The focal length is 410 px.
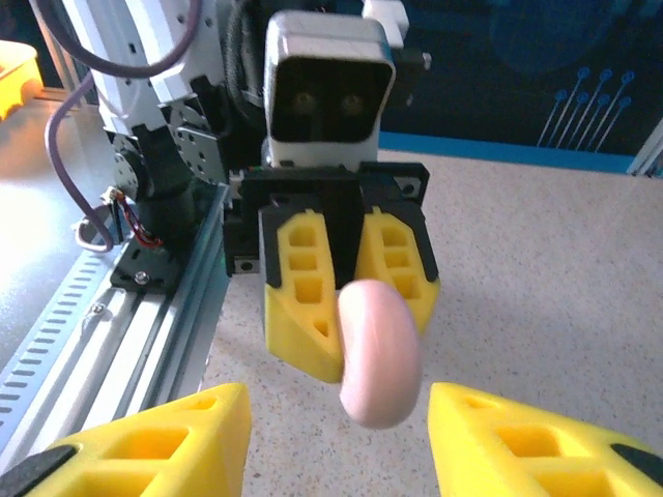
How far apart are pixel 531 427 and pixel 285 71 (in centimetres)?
12.2

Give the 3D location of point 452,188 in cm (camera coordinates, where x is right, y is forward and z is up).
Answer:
(18.0, 61.1, 9.6)

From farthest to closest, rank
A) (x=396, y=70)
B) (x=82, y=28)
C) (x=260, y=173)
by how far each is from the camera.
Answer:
(x=82, y=28) → (x=260, y=173) → (x=396, y=70)

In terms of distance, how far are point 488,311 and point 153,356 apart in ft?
1.14

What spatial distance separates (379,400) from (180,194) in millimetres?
369

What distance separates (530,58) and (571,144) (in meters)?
0.20

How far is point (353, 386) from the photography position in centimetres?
12.5

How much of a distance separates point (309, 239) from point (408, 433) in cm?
25.4

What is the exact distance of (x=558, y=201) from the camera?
613 mm

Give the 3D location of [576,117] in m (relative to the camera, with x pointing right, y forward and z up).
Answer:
(0.429, 0.707, 0.238)

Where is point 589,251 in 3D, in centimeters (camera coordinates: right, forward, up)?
(34.2, 53.5, 0.2)

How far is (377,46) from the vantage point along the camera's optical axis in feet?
0.45

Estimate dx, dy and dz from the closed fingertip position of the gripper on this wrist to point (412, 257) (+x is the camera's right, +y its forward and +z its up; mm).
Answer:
(30, 68, 33)

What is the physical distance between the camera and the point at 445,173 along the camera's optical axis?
2.099 feet

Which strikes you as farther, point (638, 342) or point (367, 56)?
point (638, 342)

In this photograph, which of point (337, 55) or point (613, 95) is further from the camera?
point (613, 95)

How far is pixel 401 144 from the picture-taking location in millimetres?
715

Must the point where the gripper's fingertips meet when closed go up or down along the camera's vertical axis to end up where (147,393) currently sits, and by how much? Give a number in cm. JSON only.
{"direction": "down", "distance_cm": 8.8}

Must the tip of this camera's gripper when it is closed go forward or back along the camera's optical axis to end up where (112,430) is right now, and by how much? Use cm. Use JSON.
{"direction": "back", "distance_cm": 2.4}

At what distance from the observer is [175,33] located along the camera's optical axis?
255 millimetres

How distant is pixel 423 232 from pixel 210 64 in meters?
0.19

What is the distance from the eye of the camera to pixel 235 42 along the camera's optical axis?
0.22m

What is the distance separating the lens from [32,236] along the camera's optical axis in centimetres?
46.9

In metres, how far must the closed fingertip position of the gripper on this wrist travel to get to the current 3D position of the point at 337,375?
0.04

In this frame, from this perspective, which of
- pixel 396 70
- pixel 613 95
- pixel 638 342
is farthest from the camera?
pixel 613 95

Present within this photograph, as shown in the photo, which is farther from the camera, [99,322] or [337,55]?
[99,322]

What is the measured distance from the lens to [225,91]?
0.27 meters
